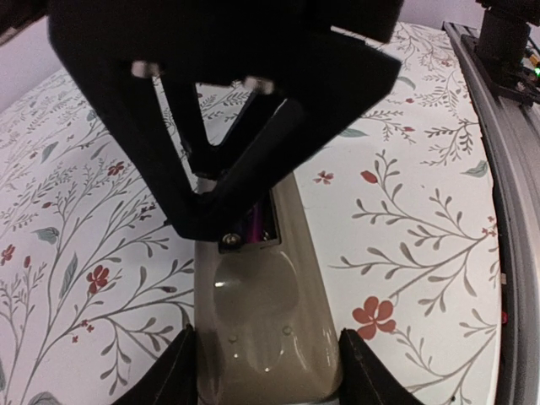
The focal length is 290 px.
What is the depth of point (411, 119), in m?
0.188
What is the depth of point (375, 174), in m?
0.154
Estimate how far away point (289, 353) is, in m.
0.078
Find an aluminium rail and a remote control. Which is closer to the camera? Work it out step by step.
Aluminium rail: pixel (506, 169), depth: about 14.8 cm
Remote control: pixel (261, 312), depth: about 8.7 cm
Comparison: 8.7 < 14.8
Closer: remote control
